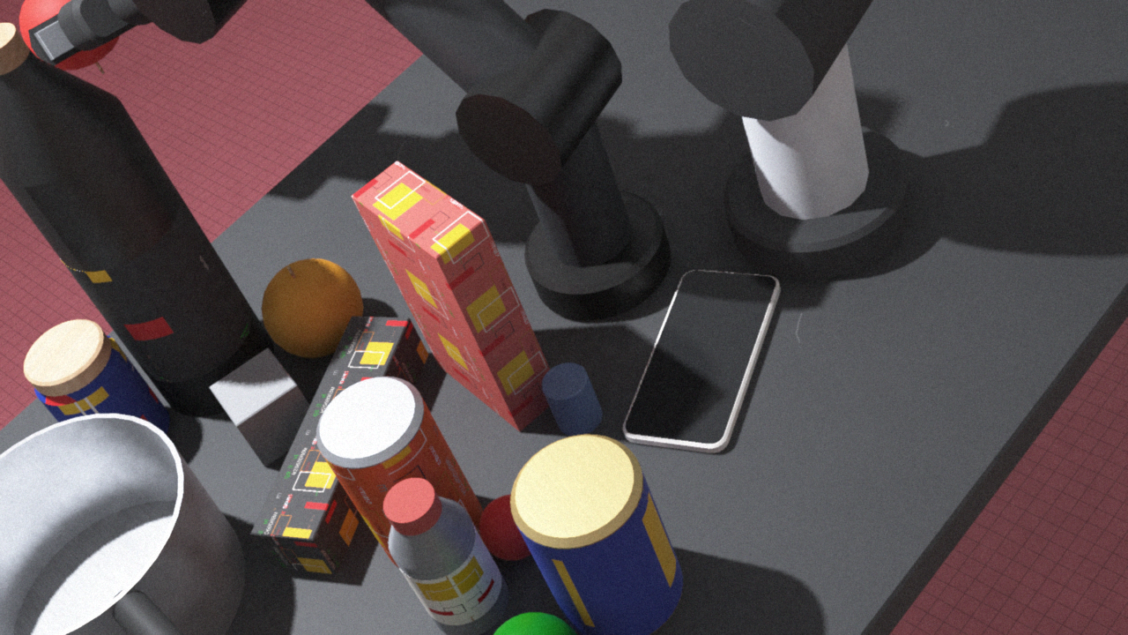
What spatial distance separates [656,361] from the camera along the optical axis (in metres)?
0.981

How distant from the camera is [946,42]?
1.124 meters

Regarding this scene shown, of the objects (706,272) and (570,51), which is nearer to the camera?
(570,51)

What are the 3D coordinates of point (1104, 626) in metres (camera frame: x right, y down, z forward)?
(0.649, 0.371, 1.794)

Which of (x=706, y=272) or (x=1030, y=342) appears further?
(x=706, y=272)

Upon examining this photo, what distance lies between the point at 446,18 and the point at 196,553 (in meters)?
0.357

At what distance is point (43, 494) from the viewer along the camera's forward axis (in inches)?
39.14

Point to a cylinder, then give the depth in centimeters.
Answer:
(572, 399), 94.1 centimeters

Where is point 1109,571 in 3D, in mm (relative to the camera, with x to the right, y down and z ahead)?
(671, 312, 1839)

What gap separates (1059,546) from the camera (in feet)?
6.167

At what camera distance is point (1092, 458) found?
195.1 cm

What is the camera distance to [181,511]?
892mm

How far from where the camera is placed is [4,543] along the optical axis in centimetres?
98.2

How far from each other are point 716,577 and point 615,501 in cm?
11.6

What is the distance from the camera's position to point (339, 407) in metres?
0.871

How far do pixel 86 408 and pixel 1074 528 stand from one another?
132.7cm

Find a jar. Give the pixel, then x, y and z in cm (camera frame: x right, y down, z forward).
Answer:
(89, 376), at (-31.6, 3.9, 99.6)

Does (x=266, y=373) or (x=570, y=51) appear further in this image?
(x=266, y=373)

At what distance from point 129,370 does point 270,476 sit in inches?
4.82
